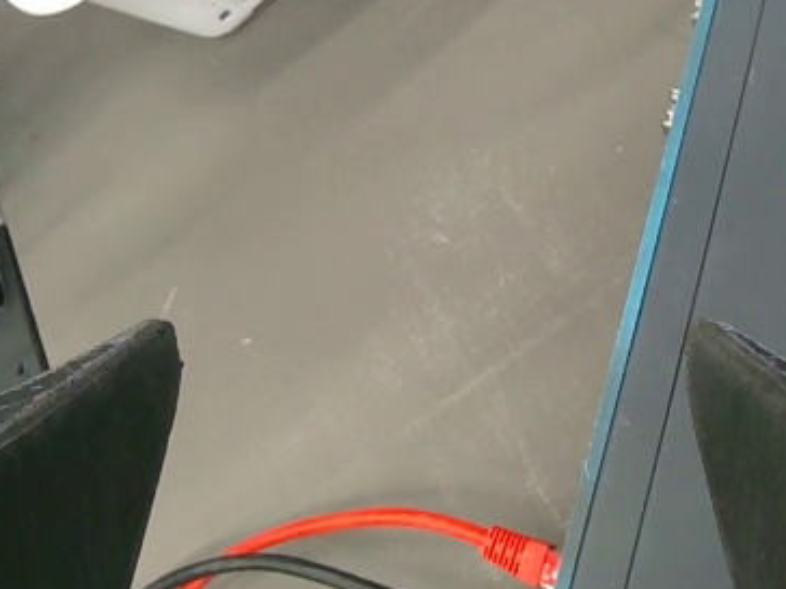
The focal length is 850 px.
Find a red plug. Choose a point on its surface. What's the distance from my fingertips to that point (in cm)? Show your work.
Where the fingertips would meet: at (431, 340), depth ≈ 14.9 cm
Red plug: at (527, 557), depth ≈ 26.7 cm
Ahead = object depth - fingertip depth = 26.7 - 14.9 = 11.8 cm
Right of the fingertips ≈ 2.7 cm
Down from the fingertips ≈ 8.5 cm
Distance = √(ahead² + right² + down²) = √(11.8² + 2.7² + 8.5²) = 14.8 cm
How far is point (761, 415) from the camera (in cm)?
11.5
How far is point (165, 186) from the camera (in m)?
0.419
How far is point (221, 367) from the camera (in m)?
0.372
